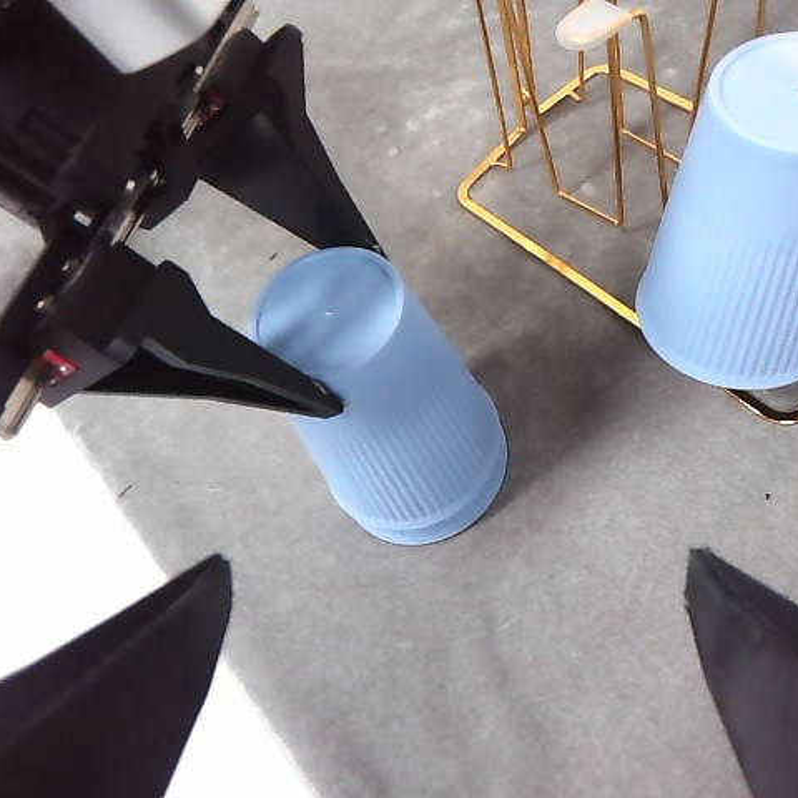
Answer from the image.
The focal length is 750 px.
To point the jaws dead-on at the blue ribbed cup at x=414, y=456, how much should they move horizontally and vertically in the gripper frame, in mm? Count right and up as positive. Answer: [-17, -51]
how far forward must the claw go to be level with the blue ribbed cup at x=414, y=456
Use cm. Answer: 15.2
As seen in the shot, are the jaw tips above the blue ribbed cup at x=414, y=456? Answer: no
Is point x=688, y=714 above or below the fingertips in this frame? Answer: below
